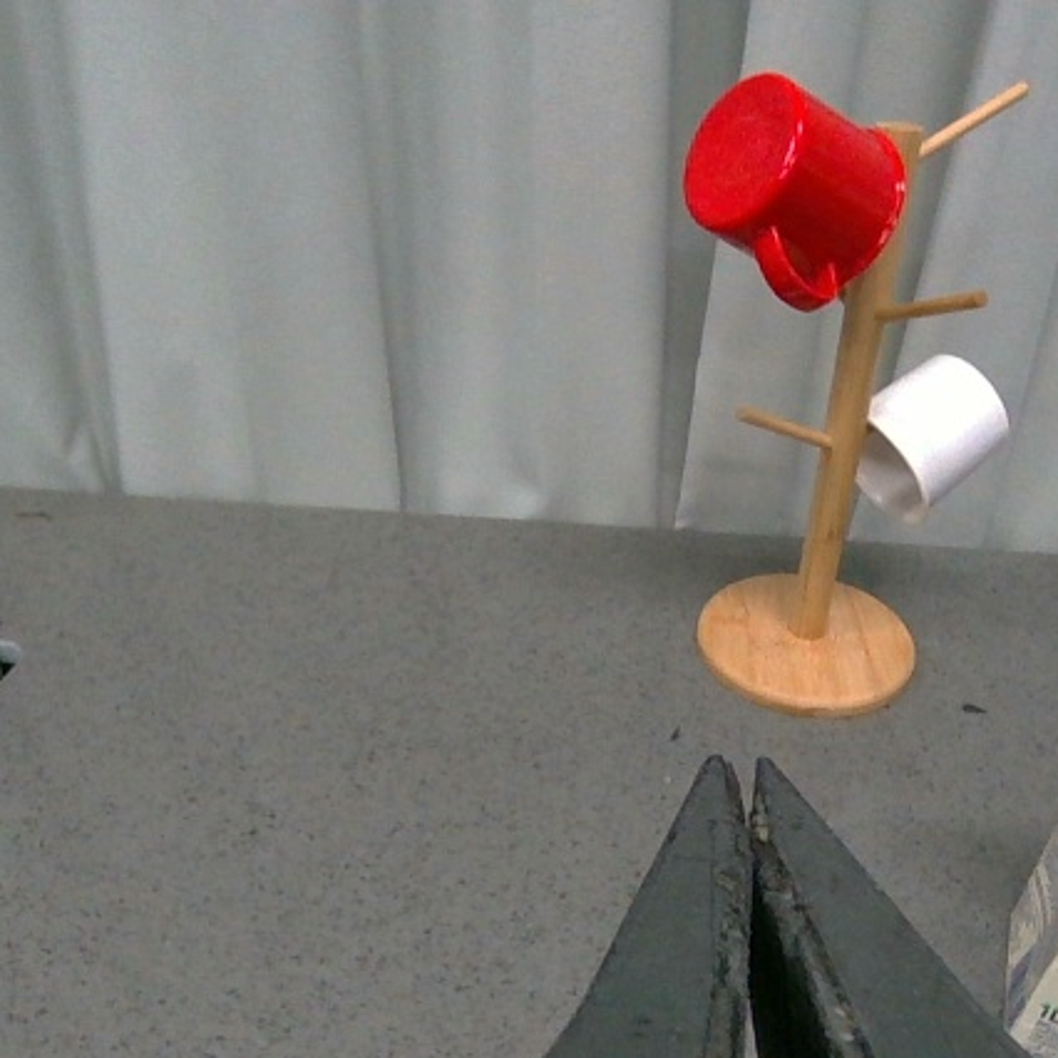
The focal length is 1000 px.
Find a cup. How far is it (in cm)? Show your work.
Pixel: (798, 185)
Endpoints: (712, 106), (876, 255)
Span in pixels = √((876 - 712)² + (255 - 106)²) = 222 px
Actual span ≈ 9.2 cm
Depth = focal length × actual span / span in pixels = 1000 × 9.2 / 222 = 41.4 cm
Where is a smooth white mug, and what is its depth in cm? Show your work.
Pixel: (937, 420)
Endpoints: (863, 490), (982, 377)
Span in pixels = √((982 - 863)² + (490 - 377)²) = 164 px
Actual span ≈ 9.1 cm
Depth = focal length × actual span / span in pixels = 1000 × 9.1 / 164 = 55.5 cm
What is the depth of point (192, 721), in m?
0.514
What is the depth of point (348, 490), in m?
0.701
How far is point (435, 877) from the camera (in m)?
0.439
